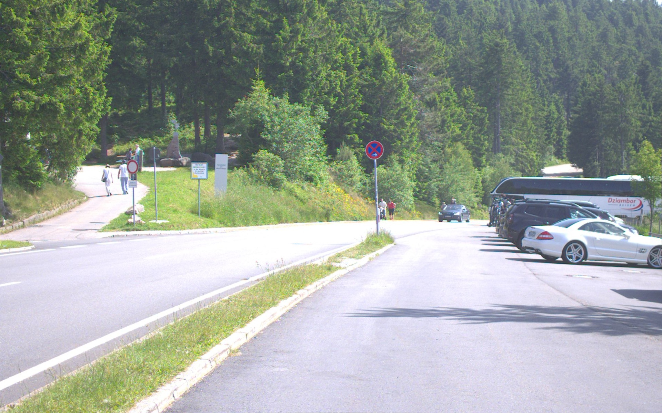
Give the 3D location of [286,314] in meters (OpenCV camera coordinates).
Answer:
(-0.52, 1.35, 14.34)

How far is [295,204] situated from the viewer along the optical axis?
7303cm

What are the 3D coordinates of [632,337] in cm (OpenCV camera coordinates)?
(339, 149, 1316)

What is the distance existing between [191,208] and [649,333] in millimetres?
46222

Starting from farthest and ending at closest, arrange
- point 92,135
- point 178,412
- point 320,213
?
point 320,213, point 92,135, point 178,412

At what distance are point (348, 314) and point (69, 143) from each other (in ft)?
149

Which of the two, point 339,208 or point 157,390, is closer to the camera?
point 157,390

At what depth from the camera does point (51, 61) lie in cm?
4613

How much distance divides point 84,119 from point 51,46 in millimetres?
3150

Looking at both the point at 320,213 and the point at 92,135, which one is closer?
the point at 92,135

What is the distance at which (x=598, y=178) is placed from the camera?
79.4m

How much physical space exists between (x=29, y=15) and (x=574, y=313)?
36866mm

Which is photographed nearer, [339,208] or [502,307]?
[502,307]

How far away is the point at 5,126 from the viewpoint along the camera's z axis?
47289 millimetres

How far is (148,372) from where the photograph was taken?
915 centimetres

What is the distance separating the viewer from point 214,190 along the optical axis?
225 ft

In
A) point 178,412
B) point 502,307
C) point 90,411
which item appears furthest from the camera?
point 502,307

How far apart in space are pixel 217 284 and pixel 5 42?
3187 cm

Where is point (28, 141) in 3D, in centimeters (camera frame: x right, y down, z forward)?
(-1308, -262, 5141)

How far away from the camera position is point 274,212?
218 ft

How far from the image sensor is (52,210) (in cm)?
5147

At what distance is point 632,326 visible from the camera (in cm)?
1433

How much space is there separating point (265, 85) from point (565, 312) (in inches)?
2512
